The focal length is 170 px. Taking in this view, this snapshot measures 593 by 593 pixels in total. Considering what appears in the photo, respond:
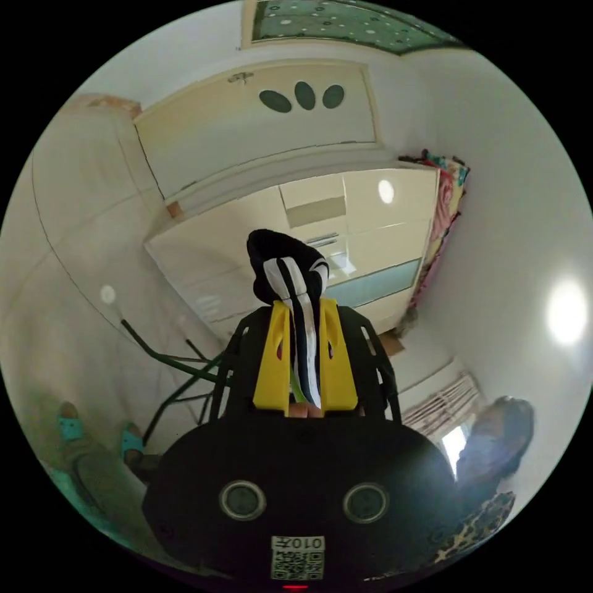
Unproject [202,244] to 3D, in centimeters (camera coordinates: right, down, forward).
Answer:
(-76.0, -45.5, 119.6)

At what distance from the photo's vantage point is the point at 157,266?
4.107 feet

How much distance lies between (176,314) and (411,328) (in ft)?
11.728

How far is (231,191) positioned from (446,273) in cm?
343.8

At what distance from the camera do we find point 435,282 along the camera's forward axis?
8.857ft

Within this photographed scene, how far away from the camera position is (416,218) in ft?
4.836

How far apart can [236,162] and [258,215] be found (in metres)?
0.882

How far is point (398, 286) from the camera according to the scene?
2292mm

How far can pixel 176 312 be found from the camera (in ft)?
4.595

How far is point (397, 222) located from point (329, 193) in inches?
32.34

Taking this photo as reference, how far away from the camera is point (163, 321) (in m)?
1.186

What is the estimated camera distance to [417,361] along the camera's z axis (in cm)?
296.2

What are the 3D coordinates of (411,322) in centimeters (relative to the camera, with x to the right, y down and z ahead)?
(207.9, 35.7, 277.5)

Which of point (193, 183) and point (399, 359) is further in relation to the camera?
point (399, 359)

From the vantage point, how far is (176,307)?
4.678ft

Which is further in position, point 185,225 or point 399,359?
point 399,359

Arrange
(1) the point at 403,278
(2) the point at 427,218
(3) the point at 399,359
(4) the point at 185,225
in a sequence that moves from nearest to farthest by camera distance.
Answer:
(4) the point at 185,225 < (2) the point at 427,218 < (1) the point at 403,278 < (3) the point at 399,359

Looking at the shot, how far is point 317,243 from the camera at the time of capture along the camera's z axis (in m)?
1.465

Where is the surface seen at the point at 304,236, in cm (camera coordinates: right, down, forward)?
(5.1, -54.9, 138.4)

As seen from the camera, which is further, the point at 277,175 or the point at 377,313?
the point at 377,313

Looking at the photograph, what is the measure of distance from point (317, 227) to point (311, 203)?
0.219 meters

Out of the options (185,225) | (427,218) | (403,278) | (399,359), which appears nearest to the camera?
(185,225)

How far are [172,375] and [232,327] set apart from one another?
94.6 centimetres
